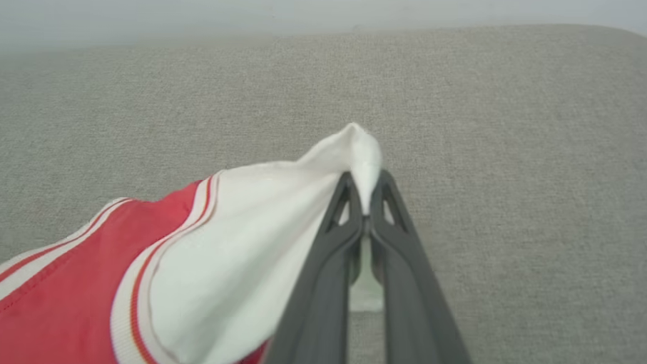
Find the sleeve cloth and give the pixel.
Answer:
[243, 249]

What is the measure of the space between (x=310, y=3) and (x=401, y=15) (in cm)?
13.4

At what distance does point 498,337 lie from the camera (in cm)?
17.7

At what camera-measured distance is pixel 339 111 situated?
278 mm

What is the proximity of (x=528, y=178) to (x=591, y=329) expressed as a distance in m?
0.096

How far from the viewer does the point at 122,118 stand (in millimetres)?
311

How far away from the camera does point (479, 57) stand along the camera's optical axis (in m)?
0.304

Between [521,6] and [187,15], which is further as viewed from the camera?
[187,15]

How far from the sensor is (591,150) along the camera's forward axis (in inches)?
9.02

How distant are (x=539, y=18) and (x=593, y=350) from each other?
0.478m

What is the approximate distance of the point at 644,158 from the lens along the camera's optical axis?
0.221 meters

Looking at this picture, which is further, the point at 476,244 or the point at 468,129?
the point at 468,129

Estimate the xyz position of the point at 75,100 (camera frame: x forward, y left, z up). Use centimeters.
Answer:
(34.0, 23.1, 7.7)

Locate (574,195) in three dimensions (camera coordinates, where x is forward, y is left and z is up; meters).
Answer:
(0.212, -0.165, -0.009)

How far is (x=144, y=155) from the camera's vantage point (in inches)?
11.05

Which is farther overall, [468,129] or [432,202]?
[468,129]

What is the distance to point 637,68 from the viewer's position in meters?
0.276

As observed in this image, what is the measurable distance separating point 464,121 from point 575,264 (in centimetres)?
12.2
